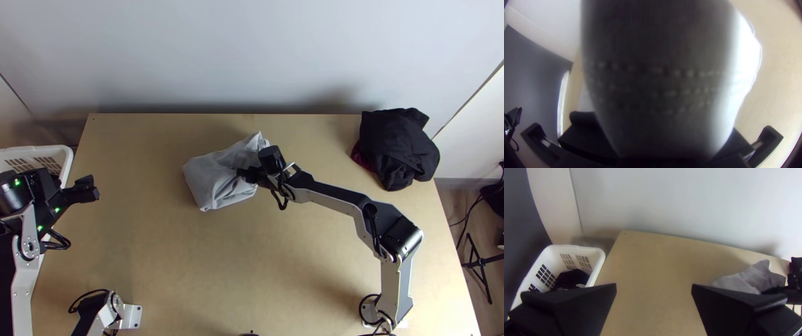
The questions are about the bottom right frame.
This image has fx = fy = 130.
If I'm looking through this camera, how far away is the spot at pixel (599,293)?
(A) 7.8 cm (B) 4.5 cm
A
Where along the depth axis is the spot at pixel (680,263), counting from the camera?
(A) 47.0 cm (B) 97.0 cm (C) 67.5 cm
A
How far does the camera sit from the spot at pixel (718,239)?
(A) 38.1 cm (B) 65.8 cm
B
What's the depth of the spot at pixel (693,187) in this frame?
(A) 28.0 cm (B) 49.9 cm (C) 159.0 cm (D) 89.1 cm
B
